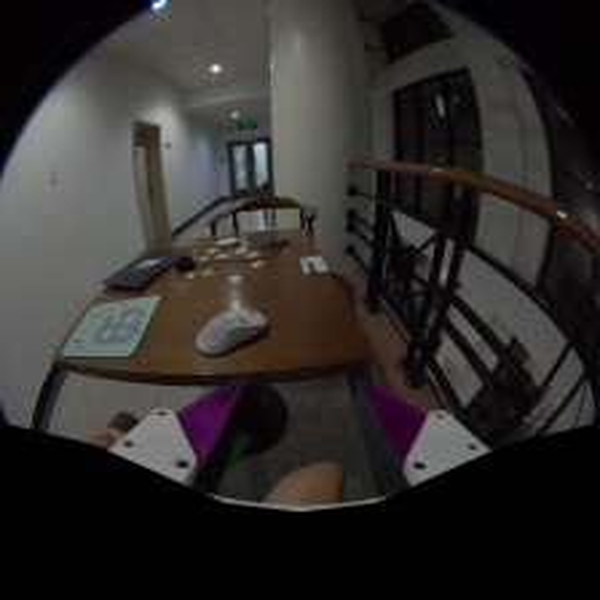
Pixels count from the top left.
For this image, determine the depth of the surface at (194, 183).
Around 4.35 m.
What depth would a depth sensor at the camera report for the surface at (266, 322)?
Around 0.39 m.
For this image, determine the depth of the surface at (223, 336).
Around 0.35 m.
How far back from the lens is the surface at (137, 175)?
Around 2.49 m.
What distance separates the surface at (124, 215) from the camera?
Around 2.07 m.
